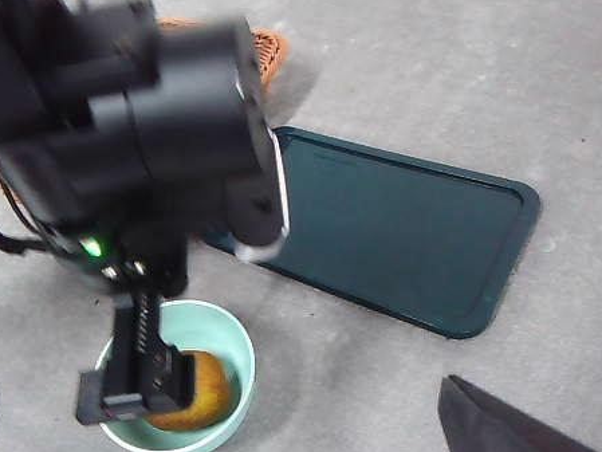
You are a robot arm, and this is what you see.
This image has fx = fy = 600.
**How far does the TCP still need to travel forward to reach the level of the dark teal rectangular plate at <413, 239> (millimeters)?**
approximately 377 mm

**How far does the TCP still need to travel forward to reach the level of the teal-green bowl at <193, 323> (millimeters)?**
approximately 313 mm

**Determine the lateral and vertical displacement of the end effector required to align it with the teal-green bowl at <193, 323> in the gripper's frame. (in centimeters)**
left: 2 cm, then down: 15 cm

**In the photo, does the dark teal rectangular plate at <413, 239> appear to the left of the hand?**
no

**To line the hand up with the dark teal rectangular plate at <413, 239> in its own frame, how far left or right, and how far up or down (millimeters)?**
right: 166 mm, then down: 104 mm

